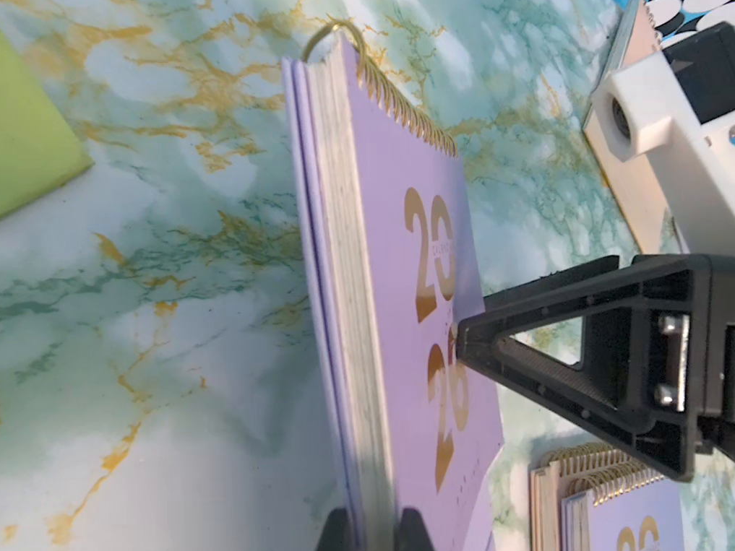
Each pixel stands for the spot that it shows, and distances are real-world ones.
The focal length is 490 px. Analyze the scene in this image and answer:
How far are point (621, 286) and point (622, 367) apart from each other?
0.031 metres

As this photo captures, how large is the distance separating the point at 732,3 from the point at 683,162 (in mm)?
517

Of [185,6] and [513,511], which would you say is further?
[513,511]

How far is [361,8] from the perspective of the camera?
0.720ft

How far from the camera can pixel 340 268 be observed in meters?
0.093

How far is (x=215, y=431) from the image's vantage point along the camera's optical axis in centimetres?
15.5

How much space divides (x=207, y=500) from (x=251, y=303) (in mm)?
59

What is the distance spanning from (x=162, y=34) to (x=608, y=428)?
0.195 meters

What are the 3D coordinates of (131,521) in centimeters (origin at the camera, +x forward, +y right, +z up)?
(13.6, -6.6, -6.4)

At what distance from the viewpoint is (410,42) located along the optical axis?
24.0 cm

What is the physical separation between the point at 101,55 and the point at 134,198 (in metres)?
0.041

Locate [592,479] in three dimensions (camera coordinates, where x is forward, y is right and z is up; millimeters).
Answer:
(277, 127, -107)

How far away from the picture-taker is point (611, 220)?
0.397m

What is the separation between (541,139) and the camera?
1.077 ft

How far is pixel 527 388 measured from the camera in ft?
0.590

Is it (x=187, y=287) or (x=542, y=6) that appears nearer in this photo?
(x=187, y=287)

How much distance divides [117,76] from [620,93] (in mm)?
178

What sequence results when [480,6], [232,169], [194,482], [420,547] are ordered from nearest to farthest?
[420,547] → [194,482] → [232,169] → [480,6]

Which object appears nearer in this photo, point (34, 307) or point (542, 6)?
point (34, 307)

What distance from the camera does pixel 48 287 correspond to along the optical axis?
0.129 metres

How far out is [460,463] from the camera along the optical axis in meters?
0.168

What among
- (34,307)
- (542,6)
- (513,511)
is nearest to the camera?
(34,307)

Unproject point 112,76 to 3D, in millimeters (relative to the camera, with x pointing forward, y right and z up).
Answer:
(145, -77, 57)
